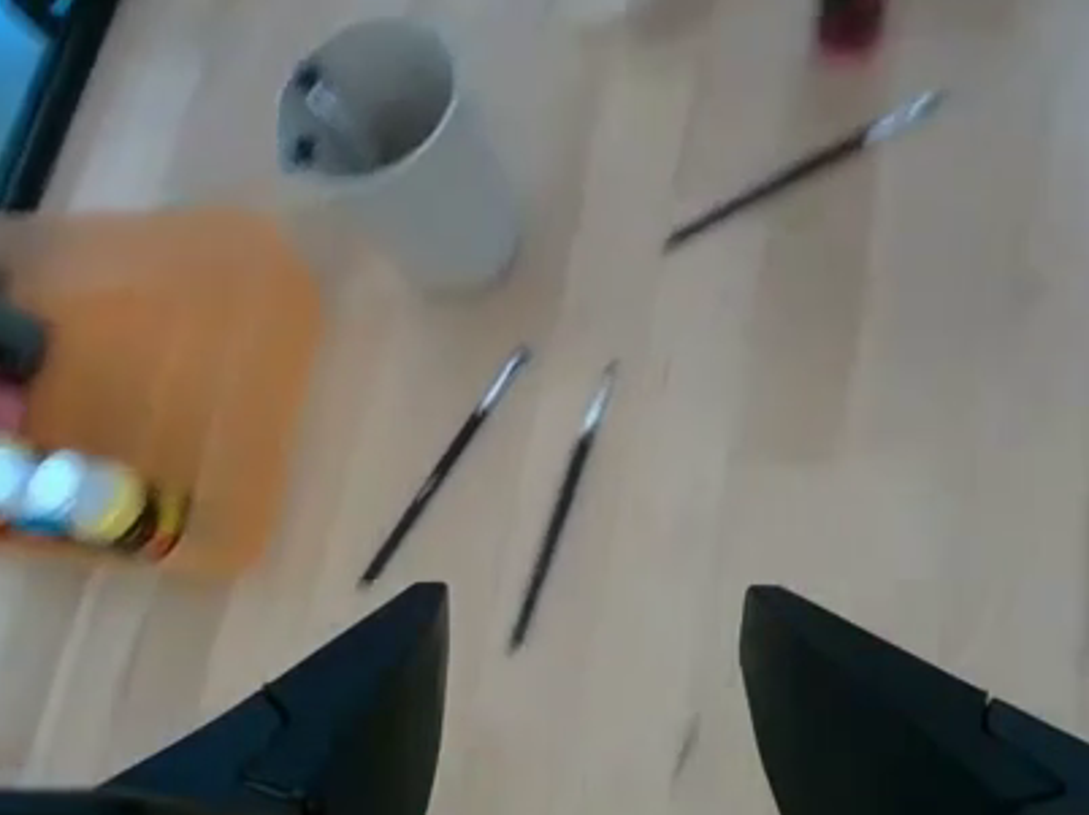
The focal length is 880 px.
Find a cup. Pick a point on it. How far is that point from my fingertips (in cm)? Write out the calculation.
Where the fingertips would meet: at (593, 622), depth ~ 11.0 cm
Cup: at (380, 136), depth ~ 40.5 cm
Forward = object depth - fingertip depth = 40.5 - 11.0 = 29.5 cm
Right of the fingertips ~ -7.1 cm
Down from the fingertips ~ -17.3 cm
Total distance = sqrt(forward**2 + right**2 + down**2) = sqrt(29.5**2 + (-7.1)**2 + (-17.3)**2) = 34.9 cm
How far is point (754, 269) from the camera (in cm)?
41.2
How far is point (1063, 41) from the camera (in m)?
0.399
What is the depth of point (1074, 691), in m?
0.323
